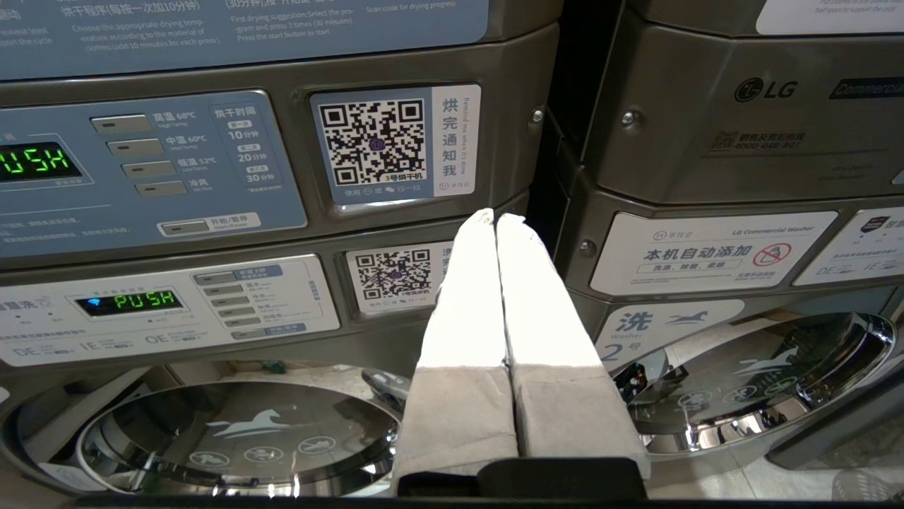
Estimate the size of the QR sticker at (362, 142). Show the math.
True size ~ 6.1 cm
Edge pixels: (326, 145), (425, 139)
Size in the image = sqrt((425 - 326)**2 + (145 - 139)**2) = 99 px
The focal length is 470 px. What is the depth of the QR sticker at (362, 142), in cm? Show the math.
Depth = focal length * true size / size in the image = 470 * 6.1 / 99 = 29.0 cm
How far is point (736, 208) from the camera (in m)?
0.376
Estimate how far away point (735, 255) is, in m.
0.426
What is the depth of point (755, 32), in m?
0.262
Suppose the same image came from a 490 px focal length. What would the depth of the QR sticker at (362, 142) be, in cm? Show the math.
Depth = focal length * true size / size in the image = 490 * 6.1 / 99 = 30.2 cm
